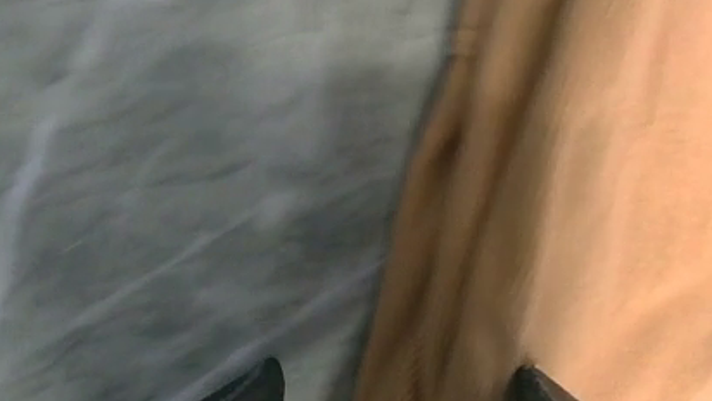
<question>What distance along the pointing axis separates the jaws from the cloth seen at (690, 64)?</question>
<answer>0.055 m.</answer>
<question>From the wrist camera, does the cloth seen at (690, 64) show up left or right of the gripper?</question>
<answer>Right.</answer>
